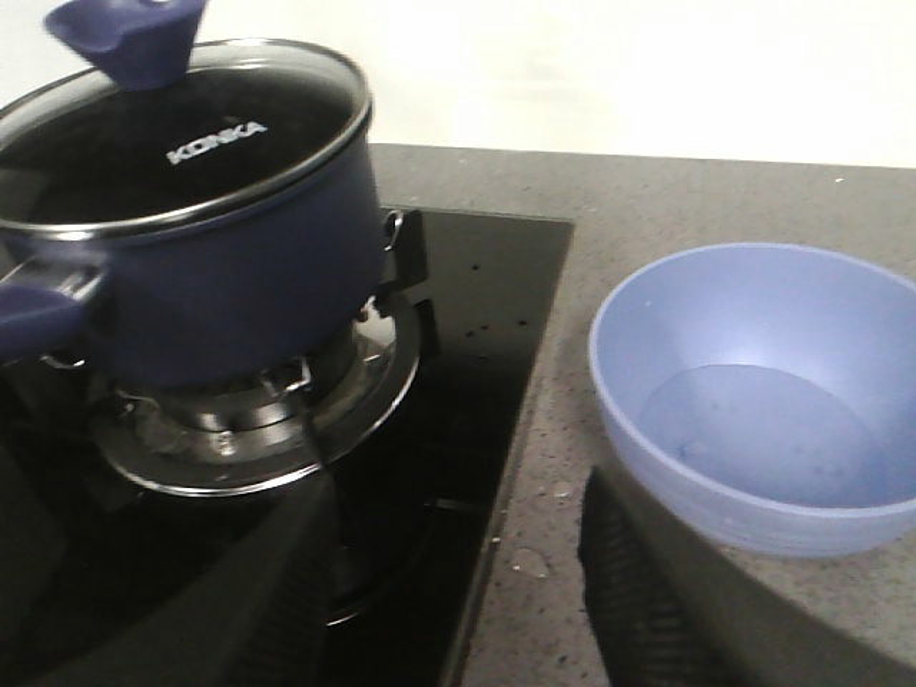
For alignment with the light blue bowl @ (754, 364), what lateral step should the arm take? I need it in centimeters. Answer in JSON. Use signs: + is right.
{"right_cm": 14.8}
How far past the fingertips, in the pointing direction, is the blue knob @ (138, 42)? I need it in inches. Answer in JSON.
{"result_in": 7.2}
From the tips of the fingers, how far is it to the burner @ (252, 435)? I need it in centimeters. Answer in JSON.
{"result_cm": 25.3}
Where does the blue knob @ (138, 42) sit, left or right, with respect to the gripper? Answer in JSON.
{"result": "left"}
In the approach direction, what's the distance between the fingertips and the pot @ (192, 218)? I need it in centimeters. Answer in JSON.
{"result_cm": 14.5}
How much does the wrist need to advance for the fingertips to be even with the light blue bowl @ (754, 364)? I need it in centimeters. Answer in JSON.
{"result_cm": 22.3}
